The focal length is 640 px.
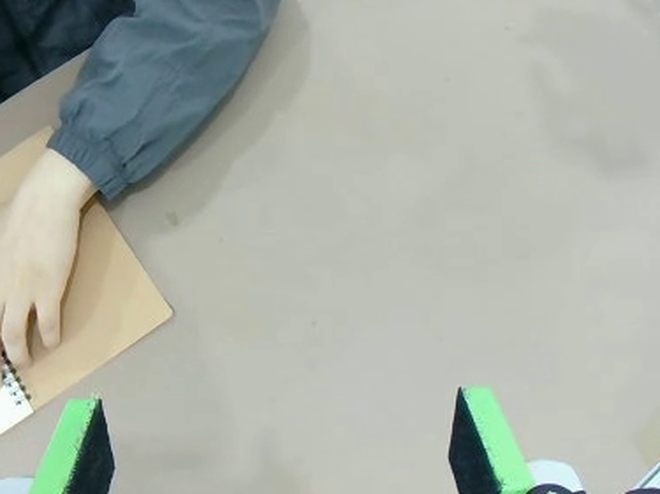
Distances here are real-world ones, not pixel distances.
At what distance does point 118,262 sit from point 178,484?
181 millimetres

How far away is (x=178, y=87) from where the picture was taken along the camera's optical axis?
18.01 inches

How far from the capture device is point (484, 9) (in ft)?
1.867

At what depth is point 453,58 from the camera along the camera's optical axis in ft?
1.811

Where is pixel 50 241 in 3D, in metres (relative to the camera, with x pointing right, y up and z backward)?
(-0.207, 0.002, -0.442)

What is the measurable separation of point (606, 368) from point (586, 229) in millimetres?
118

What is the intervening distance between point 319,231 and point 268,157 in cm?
7.6

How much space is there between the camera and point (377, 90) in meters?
0.539

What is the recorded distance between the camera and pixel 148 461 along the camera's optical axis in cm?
45.2

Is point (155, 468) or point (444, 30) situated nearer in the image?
point (155, 468)

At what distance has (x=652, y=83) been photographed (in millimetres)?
561

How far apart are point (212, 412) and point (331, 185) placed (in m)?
0.203

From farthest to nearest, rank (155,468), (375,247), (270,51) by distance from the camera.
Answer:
(270,51)
(375,247)
(155,468)

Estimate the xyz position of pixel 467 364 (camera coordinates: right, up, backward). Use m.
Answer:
(0.108, -0.092, -0.486)

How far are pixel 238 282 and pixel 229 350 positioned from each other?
54 millimetres

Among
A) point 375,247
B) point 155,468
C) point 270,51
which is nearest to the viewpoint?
point 155,468

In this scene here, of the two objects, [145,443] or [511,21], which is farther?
[511,21]

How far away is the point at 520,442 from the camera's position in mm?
473

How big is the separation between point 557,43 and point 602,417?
34.2 centimetres

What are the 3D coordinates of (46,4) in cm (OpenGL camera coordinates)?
(-26.5, 23.0, -52.9)

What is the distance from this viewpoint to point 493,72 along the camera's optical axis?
55.1 cm

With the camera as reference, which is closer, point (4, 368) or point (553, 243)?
point (4, 368)

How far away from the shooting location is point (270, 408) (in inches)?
18.44
